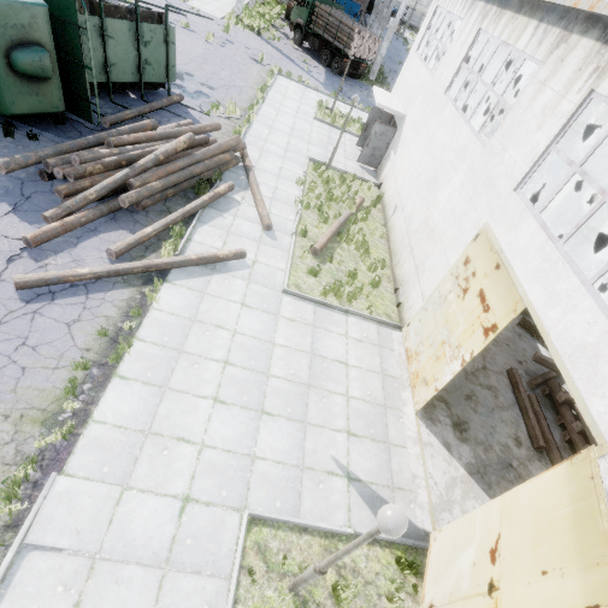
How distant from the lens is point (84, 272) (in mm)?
8826

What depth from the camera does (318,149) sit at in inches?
783

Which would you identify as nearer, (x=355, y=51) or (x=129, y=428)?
(x=129, y=428)

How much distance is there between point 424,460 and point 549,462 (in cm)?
395

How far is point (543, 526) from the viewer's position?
4.81 meters

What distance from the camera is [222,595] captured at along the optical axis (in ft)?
18.5

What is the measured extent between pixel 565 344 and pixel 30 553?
8.38 m

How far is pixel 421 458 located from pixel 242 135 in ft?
49.7

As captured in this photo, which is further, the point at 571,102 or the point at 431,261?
the point at 431,261

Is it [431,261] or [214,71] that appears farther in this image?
[214,71]

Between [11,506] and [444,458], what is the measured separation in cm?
812

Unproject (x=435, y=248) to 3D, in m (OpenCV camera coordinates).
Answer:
(3.82, -1.59, 11.18)

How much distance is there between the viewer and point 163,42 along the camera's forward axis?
16560 mm

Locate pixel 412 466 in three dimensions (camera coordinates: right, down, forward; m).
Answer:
(2.42, 3.62, 8.35)

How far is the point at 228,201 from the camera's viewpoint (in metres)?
13.5

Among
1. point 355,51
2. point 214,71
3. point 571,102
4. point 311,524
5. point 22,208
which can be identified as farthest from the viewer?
point 355,51

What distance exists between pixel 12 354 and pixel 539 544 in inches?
355

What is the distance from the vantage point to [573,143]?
935 inches

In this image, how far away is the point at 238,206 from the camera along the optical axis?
44.4 feet

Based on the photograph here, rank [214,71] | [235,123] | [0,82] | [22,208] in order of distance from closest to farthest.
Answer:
[22,208], [0,82], [235,123], [214,71]

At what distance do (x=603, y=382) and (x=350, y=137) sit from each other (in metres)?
21.0

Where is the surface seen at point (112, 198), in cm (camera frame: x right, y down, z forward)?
(-556, -306, 1151)

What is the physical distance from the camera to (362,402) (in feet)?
30.2
